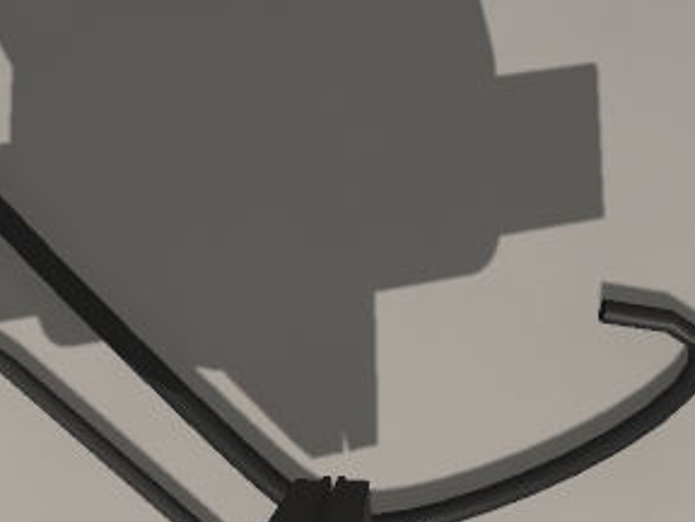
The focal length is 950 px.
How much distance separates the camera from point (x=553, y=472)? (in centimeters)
18.4 centimeters.

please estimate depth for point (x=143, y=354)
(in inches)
7.4 inches.

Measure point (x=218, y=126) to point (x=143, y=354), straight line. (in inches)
2.0 inches.

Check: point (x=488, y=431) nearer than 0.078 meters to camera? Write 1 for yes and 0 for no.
0

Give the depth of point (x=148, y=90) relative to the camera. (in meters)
0.209 meters.

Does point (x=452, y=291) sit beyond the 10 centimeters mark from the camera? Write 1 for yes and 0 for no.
1

